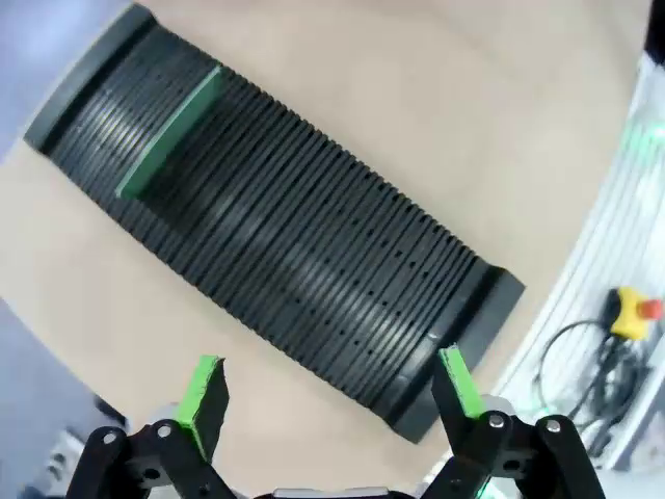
- Distance of the black slotted rack @ <291, 240> from the lens? No need to be exact.
- 0.32 meters
- Of the two, the PCB @ <168, 132> and point <373, 169>, which one is farther back?
- point <373, 169>
- How far into the scene is point <96, 303>, counting from the camera? No need to be exact.
- 0.32 meters
- Say whether point <449, 186> is located less than 0.74 meters from the camera that shot this. (Y/N)
- Y
- Camera distance of point <390, 374>? No need to be exact.
- 0.32 meters
